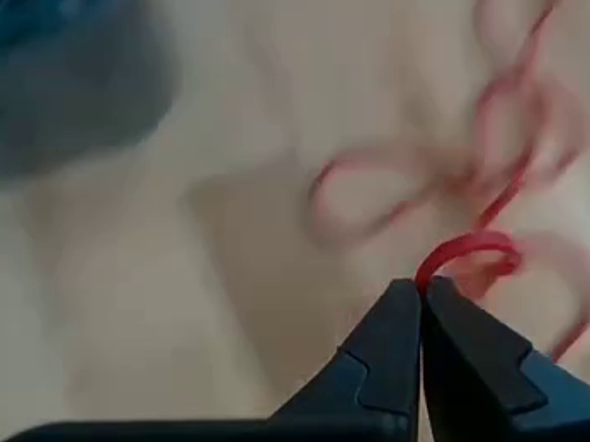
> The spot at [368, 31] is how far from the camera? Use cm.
19.2 centimeters
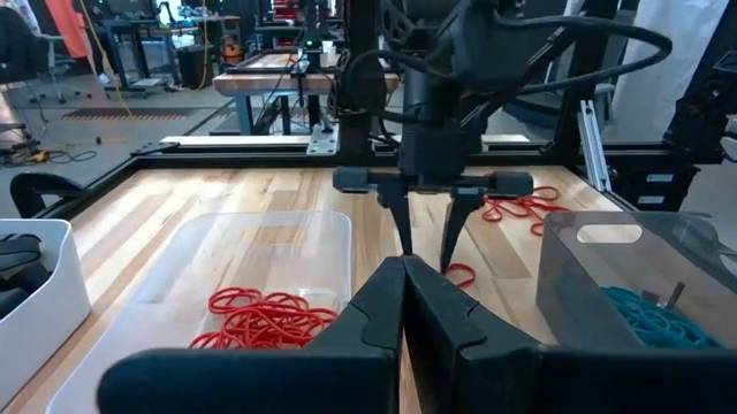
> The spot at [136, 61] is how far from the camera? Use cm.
473.5 centimeters
